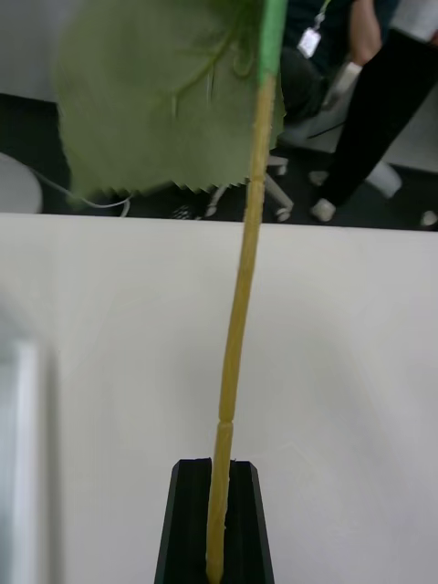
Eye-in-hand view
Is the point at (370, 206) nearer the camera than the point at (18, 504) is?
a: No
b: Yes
a
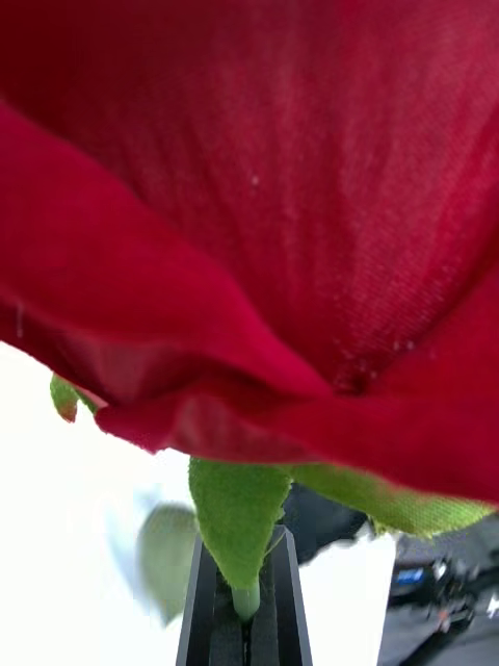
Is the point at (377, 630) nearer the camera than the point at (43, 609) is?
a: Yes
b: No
b
